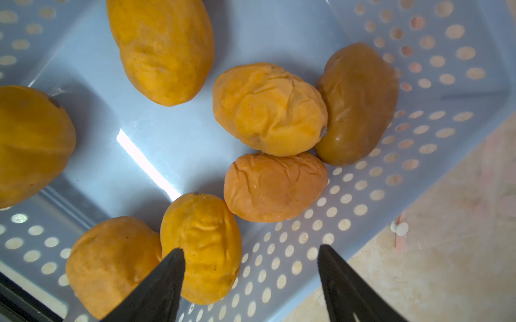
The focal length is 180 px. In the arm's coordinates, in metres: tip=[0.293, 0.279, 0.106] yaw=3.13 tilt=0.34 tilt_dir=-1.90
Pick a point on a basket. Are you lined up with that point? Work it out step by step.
Basket: pixel (435, 84)
Where the gripper would land: (246, 218)
Offset right in the picture ≈ 0.133 m
Offset up in the picture ≈ 0.094 m
Picture right, in the arm's axes = (cos(yaw), sin(yaw)) = (cos(3.13), sin(3.13)) = (-1.000, 0.012)
Picture up, in the arm's axes = (-sin(yaw), cos(yaw)) = (-0.012, -1.000)
Move = offset right × picture right + offset up × picture up = 0.133 × (-1.000, 0.012) + 0.094 × (-0.012, -1.000) = (-0.134, -0.092) m
Goal = tip + move = (0.293, 0.279) + (-0.134, -0.092) = (0.159, 0.187) m
Distance to move = √((-0.134)² + (-0.092)²) = 0.163 m
Lined up (within 0.02 m)? 0.163 ≥ 0.02, so no
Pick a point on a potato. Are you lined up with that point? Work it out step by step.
Potato: pixel (206, 236)
Where the gripper would land: (246, 218)
Offset right in the picture ≈ -0.030 m
Offset up in the picture ≈ -0.012 m
Picture right, in the arm's axes = (cos(yaw), sin(yaw)) = (cos(3.13), sin(3.13)) = (-1.000, 0.012)
Picture up, in the arm's axes = (-sin(yaw), cos(yaw)) = (-0.012, -1.000)
Move = offset right × picture right + offset up × picture up = -0.030 × (-1.000, 0.012) + (-0.012) × (-0.012, -1.000) = (0.030, 0.012) m
Goal = tip + move = (0.293, 0.279) + (0.030, 0.012) = (0.323, 0.291) m
Distance to move = √(0.030² + 0.012²) = 0.032 m
Lined up (within 0.02 m)? 0.032 ≥ 0.02, so no
